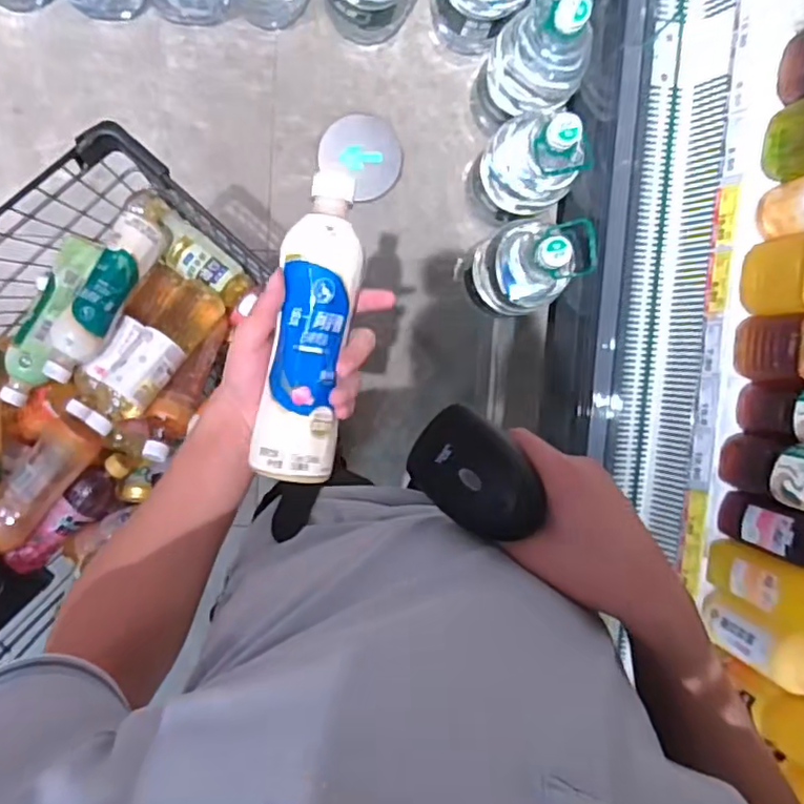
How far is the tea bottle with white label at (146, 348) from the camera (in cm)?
80.4
